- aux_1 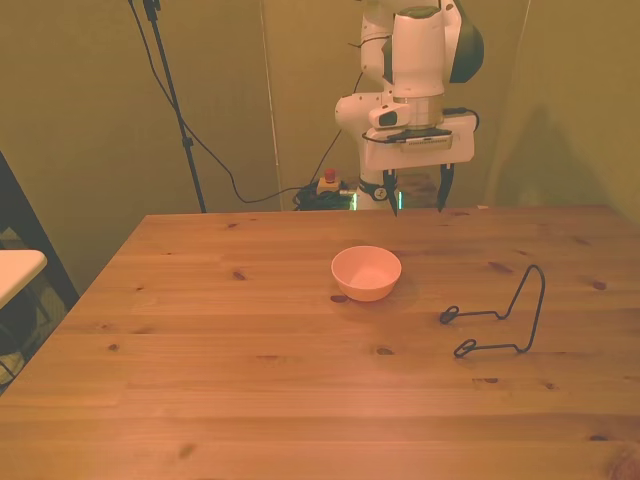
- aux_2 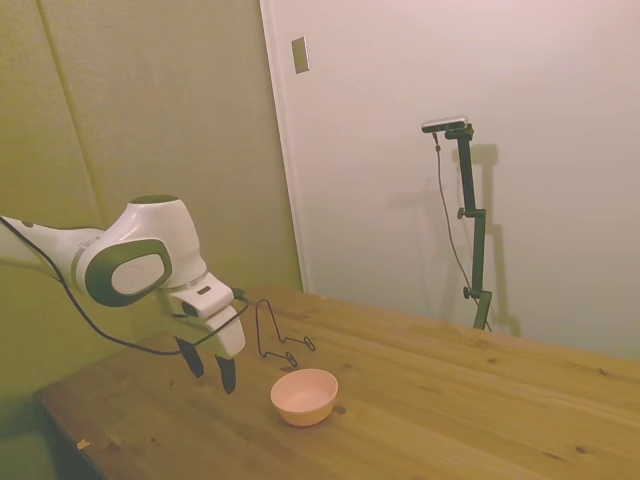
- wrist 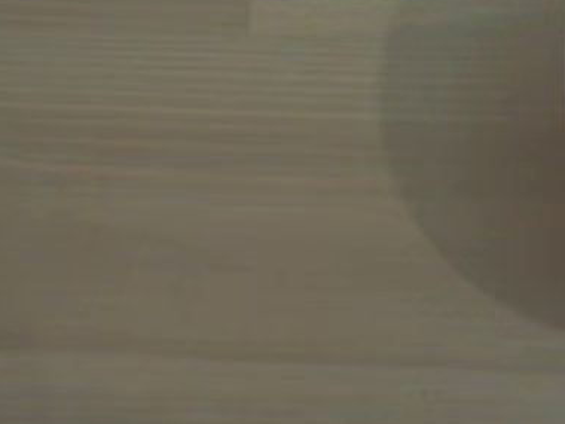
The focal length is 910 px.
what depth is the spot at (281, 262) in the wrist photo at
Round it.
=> Maybe 25 centimetres.
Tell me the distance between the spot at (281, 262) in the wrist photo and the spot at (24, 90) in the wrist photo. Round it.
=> Best guess: 9 centimetres.
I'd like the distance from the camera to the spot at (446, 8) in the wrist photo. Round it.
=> It's 27 centimetres away.
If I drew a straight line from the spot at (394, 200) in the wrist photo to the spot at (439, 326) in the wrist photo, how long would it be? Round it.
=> ~4 centimetres
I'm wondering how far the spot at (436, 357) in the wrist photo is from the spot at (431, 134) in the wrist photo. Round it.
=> roughly 6 centimetres
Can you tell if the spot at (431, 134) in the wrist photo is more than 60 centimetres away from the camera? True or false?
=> False.
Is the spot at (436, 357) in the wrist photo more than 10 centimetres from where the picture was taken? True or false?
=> True.
